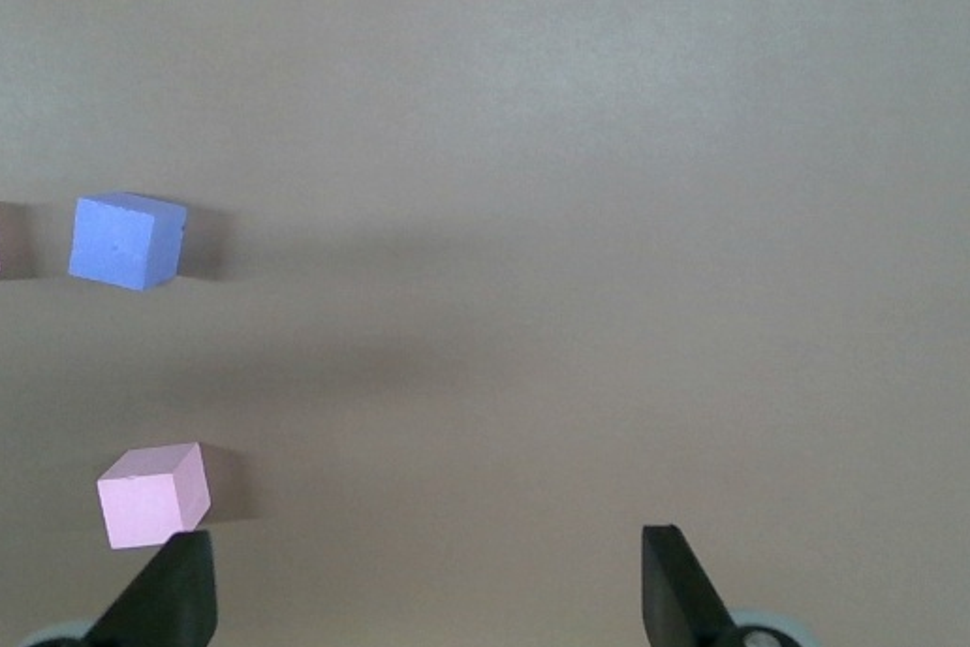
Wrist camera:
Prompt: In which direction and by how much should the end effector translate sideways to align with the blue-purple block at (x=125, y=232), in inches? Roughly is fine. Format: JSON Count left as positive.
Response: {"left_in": 10}

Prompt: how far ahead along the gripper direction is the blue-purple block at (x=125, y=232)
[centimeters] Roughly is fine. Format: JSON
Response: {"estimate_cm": 37}

